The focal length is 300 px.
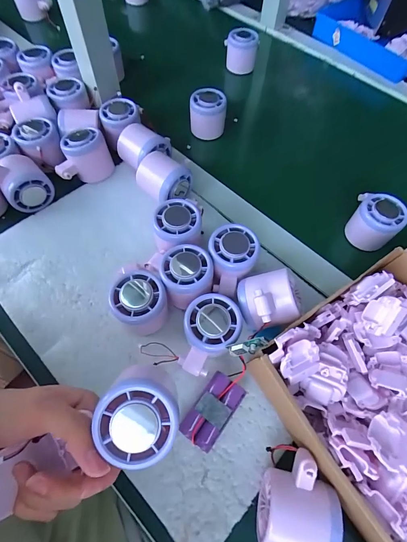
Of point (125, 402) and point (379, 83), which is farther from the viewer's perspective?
point (379, 83)

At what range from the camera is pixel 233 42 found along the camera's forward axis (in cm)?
53.7

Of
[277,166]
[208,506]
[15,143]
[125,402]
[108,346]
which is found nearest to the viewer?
[125,402]

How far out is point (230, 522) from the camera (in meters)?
0.26

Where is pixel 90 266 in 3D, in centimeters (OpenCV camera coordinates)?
(-13.8, -0.5, 36.5)

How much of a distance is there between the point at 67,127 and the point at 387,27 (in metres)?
0.66

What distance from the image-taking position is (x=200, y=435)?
0.27 m

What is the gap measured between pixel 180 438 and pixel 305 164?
909mm

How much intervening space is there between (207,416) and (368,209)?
1.012ft

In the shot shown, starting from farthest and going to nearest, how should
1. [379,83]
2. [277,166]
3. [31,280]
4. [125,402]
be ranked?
[277,166] > [379,83] > [31,280] > [125,402]

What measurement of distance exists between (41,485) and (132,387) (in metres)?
0.09

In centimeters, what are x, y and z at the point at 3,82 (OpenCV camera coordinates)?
(-30.3, -28.6, 45.5)

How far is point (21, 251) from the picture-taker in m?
0.37

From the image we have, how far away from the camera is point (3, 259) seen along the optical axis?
0.37m

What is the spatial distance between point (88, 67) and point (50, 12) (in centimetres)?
27.7

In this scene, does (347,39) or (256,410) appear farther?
(347,39)

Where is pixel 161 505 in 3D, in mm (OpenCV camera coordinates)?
(-37, 205, 262)

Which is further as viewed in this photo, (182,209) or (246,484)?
(182,209)

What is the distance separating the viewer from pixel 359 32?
0.61 meters

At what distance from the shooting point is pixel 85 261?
36.8 cm

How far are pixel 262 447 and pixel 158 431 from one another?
0.457ft

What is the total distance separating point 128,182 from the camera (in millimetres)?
418

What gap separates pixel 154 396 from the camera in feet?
0.64
